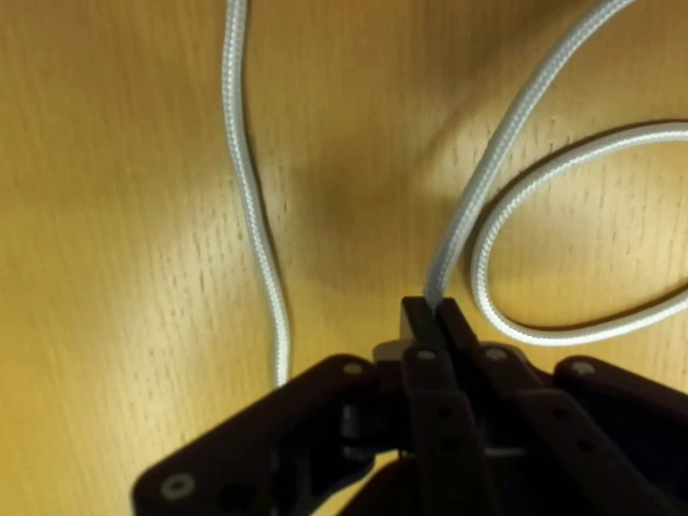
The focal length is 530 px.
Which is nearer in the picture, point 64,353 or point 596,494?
point 596,494

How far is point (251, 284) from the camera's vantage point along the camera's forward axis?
0.680 feet

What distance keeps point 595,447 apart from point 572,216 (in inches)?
4.99

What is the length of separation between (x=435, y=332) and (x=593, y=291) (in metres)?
0.099

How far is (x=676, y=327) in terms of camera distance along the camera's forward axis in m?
0.214

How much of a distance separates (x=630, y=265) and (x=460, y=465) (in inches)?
6.12

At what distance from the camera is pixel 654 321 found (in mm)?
210

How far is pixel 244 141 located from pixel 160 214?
44 millimetres

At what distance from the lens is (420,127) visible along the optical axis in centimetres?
18.6

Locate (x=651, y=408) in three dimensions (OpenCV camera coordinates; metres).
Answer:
(0.062, 0.030, 0.107)

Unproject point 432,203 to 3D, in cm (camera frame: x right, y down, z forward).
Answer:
(3.3, -2.0, 19.6)

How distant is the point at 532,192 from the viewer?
7.66 inches

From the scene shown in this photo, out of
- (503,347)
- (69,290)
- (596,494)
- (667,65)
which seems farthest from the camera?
(69,290)

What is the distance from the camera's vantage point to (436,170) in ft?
0.629

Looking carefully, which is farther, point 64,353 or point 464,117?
point 64,353

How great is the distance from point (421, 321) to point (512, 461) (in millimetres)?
57

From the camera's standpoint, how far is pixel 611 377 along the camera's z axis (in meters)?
0.117

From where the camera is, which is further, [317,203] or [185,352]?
[185,352]

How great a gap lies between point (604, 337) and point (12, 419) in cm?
25.5

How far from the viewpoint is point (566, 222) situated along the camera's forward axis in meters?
0.199

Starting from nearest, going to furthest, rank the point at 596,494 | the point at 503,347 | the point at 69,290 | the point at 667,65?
the point at 596,494 < the point at 503,347 < the point at 667,65 < the point at 69,290

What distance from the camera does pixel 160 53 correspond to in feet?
0.583

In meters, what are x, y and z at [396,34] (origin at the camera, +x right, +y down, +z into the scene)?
(0.017, -0.074, 0.176)
